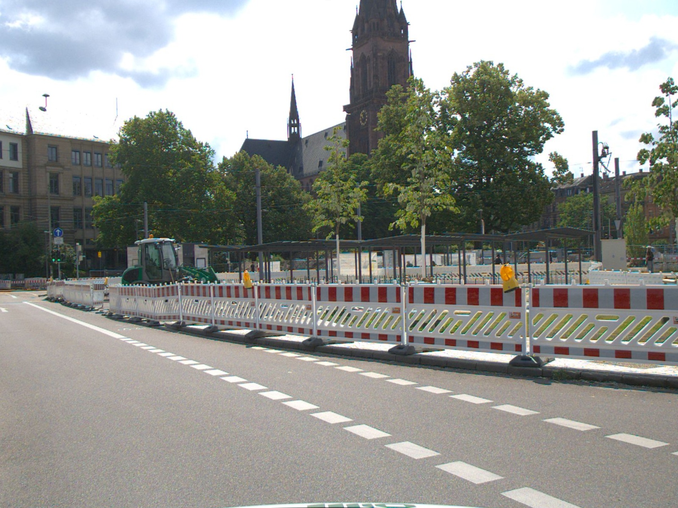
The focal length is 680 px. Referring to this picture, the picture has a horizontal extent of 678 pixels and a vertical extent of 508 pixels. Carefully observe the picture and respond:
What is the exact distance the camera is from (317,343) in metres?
12.5

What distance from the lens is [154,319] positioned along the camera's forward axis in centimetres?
1998

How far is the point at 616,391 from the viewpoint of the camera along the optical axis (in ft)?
26.3

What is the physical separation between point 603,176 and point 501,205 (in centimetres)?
2974

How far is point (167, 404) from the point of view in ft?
24.6

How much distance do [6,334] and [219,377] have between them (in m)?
10.9

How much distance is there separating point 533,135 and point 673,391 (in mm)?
64349

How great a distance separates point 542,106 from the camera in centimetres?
6534

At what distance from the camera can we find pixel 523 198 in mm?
67879

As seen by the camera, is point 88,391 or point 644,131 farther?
point 644,131

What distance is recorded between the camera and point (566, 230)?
86.2ft

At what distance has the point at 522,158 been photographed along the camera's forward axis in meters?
70.8

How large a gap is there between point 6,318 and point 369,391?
2120 cm

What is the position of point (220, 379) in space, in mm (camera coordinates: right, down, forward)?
(-1572, 1587, 9027)

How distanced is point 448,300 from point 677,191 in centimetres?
901

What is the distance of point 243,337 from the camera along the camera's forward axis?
14609 millimetres

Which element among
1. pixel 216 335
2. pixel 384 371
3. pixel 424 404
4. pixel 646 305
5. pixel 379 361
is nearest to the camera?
pixel 424 404

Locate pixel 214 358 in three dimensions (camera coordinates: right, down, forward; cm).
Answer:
(-207, 165, 1130)

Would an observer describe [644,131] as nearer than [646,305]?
No

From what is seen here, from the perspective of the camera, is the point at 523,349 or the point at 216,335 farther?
the point at 216,335

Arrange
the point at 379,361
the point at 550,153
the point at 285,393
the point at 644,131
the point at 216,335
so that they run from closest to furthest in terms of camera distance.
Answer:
the point at 285,393, the point at 379,361, the point at 216,335, the point at 644,131, the point at 550,153

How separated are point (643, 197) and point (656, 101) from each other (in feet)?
7.40

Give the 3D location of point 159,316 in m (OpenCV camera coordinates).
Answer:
(-5.22, 1.72, 19.76)
